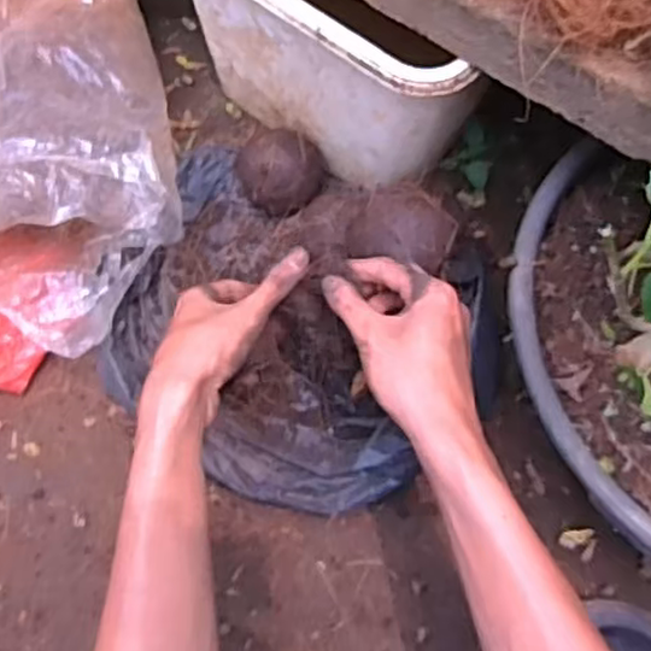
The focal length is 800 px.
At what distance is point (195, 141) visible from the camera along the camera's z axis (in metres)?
0.749

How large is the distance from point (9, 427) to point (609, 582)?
0.468 metres

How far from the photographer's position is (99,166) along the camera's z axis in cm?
52.9

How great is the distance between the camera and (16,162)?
1.657ft

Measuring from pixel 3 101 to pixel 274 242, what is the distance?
0.269 meters

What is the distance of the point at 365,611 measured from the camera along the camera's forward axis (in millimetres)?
639

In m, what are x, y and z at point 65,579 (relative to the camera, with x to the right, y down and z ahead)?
(-0.198, 0.182, 0.639)

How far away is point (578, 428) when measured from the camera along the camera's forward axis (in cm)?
55.5

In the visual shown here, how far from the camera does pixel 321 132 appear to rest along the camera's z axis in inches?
26.72

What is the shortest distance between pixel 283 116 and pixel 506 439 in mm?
322

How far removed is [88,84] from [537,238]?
356 mm

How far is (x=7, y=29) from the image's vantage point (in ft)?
2.027

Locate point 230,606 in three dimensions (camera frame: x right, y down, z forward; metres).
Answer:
(-0.073, 0.195, 0.636)

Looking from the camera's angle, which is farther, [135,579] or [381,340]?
[381,340]

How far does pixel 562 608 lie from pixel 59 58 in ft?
1.635

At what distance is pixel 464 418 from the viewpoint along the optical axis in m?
0.498

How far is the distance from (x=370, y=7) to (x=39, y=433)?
42.8cm

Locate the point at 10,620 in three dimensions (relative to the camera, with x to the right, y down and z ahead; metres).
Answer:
(-0.235, 0.208, 0.629)

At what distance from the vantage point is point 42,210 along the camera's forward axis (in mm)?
499
